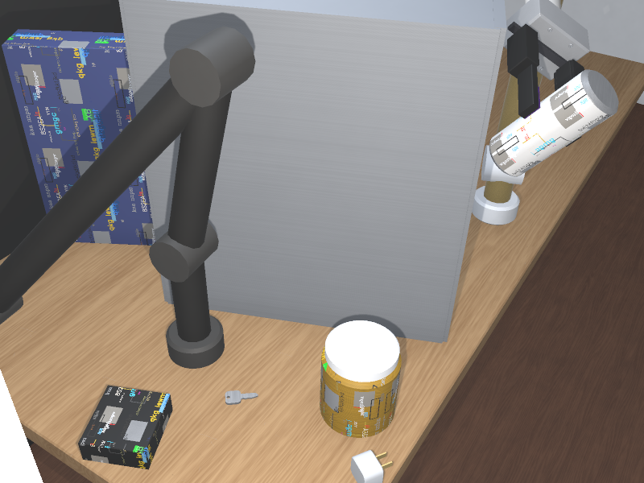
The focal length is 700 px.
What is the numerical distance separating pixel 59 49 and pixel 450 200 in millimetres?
520

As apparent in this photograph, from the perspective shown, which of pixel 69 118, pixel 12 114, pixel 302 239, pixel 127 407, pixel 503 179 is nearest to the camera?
pixel 127 407

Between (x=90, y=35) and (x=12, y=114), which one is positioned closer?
(x=90, y=35)

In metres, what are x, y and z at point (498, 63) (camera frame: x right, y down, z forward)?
(0.172, -0.173, 0.682)

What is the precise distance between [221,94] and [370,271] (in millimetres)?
335

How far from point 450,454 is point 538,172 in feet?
2.108

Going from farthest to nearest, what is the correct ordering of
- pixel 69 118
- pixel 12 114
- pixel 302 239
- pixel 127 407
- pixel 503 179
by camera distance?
pixel 12 114 → pixel 503 179 → pixel 69 118 → pixel 302 239 → pixel 127 407

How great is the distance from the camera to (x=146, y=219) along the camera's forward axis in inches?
40.65

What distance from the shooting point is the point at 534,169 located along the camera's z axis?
1.267m

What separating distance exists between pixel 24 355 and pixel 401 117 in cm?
55.4

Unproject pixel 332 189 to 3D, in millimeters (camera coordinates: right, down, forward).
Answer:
(12, -60, 801)

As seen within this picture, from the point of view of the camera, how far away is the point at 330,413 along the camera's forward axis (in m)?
0.784

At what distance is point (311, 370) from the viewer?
0.873 m

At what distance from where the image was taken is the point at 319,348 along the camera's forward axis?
902mm

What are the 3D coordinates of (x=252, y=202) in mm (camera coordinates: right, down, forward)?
(-83, -47, 832)

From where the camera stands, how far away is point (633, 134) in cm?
266.5

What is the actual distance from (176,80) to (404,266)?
0.366 metres

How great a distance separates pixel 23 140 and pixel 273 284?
1.935 feet

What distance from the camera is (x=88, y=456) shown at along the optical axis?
756mm

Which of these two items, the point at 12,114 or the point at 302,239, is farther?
the point at 12,114

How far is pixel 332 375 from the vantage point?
748mm

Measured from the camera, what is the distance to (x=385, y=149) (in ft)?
2.483

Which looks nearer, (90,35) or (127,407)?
(127,407)
